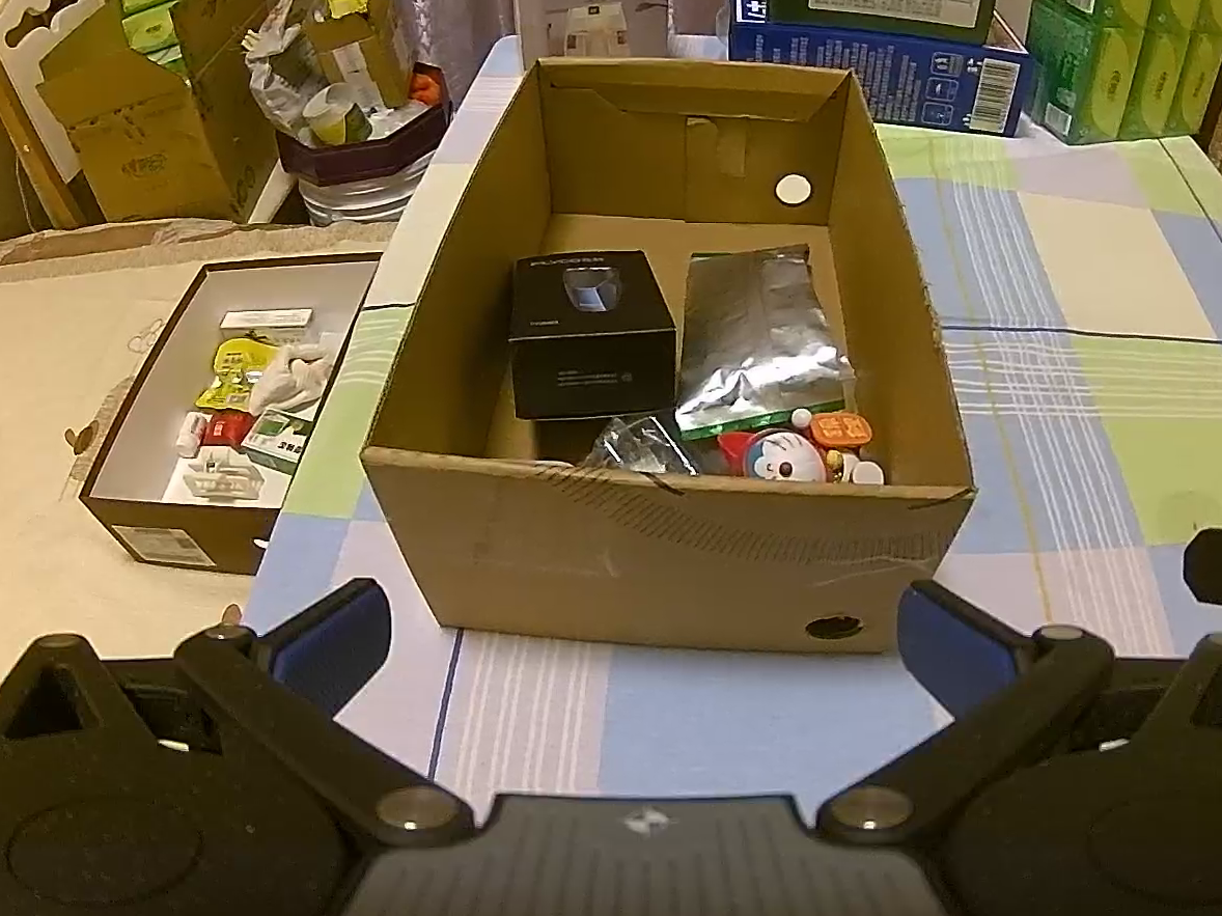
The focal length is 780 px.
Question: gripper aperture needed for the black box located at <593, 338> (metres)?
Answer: Best guess: 0.077 metres.

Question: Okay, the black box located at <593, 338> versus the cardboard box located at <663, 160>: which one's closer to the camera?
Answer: The black box is closer to the camera.

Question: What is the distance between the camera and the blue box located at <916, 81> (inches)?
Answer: I'd estimate 24.6 inches.

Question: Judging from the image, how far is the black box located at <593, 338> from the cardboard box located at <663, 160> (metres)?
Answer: About 0.216 metres.

